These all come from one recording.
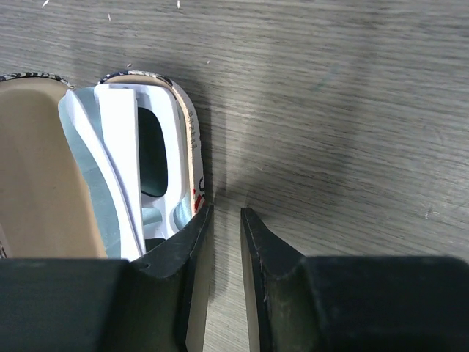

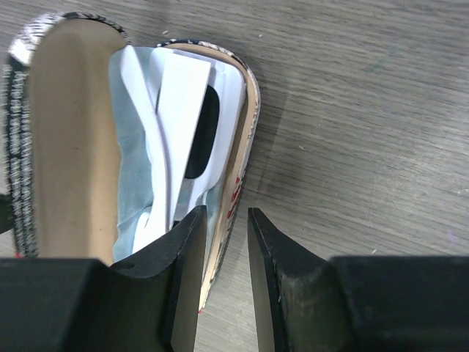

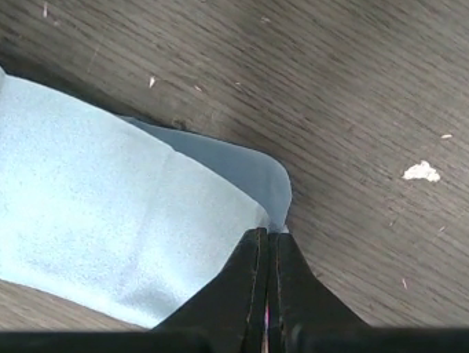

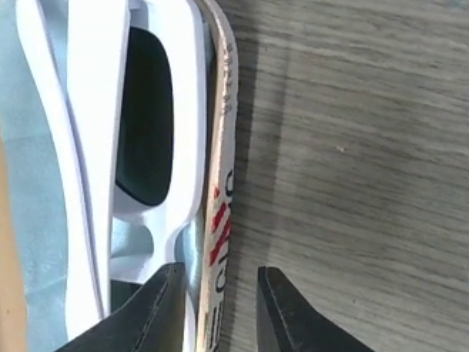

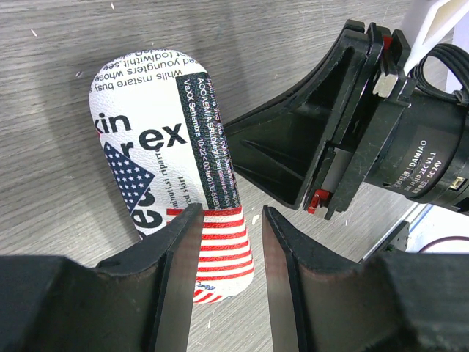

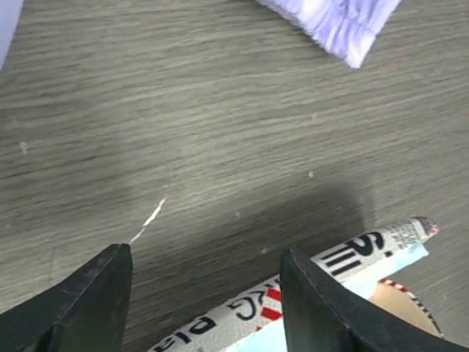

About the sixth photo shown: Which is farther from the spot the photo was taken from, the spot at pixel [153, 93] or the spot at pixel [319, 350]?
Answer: It would be the spot at pixel [153, 93].
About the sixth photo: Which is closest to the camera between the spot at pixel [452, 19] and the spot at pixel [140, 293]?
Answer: The spot at pixel [140, 293] is in front.
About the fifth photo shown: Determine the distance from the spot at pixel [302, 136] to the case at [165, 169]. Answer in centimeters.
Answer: Close to 7.7cm.
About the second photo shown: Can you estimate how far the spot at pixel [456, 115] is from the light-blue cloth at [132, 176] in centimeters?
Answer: About 14.4cm.
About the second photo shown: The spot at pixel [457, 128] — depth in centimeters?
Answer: It's roughly 11.9cm from the lens.
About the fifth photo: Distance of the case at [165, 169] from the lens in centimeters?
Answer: 14.2cm.
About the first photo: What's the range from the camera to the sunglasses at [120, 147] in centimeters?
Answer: Maybe 12.3cm.
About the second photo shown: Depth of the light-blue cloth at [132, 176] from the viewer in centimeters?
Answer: 13.9cm, roughly.
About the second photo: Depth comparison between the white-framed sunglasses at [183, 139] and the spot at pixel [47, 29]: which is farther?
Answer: Farther: the white-framed sunglasses at [183, 139]
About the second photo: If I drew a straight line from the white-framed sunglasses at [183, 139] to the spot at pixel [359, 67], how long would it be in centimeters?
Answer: roughly 8.1cm
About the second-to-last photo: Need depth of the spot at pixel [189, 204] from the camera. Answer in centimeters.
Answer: Estimated at 14.9cm.
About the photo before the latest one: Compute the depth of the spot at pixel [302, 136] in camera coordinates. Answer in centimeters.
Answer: I'd estimate 16.1cm.
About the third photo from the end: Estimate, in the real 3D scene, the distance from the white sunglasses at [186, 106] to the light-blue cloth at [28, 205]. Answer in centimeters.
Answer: About 5.3cm, straight-line.
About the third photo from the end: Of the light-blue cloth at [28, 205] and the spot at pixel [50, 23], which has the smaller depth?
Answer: The spot at pixel [50, 23] is closer to the camera.
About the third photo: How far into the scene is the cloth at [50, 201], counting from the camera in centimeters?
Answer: It's 17.0cm away.
